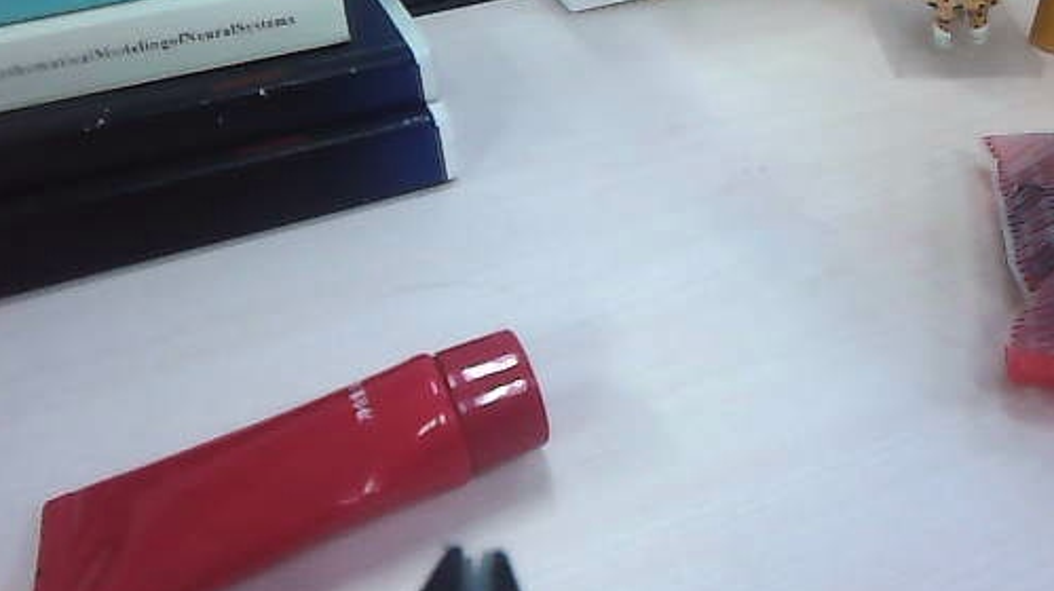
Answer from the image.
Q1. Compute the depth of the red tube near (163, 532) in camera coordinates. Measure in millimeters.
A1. 217 millimeters

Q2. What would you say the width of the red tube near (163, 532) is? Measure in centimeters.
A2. 3.1 centimeters

